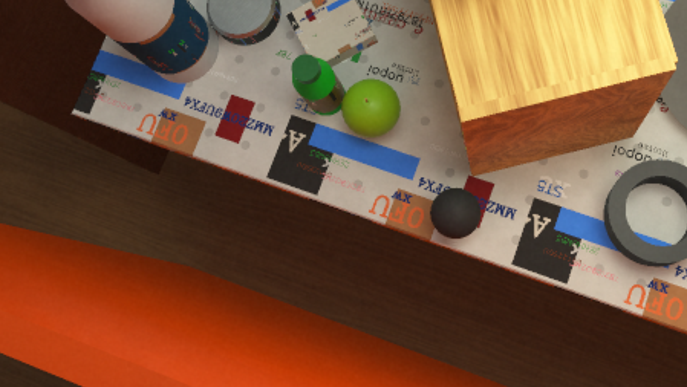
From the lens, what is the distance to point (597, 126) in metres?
0.908

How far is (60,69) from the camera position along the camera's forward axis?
1.329 m

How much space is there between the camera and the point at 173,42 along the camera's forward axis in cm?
99.8

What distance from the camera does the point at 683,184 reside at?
3.102 ft

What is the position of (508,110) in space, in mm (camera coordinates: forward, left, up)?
(767, -143, 71)

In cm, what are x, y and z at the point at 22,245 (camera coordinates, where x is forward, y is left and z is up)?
(91.6, 31.2, -4.9)

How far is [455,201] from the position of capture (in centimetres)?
97.8

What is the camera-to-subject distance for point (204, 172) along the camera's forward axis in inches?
69.12

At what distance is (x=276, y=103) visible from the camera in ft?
3.577

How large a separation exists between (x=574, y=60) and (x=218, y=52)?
501 millimetres

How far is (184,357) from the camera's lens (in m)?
0.566

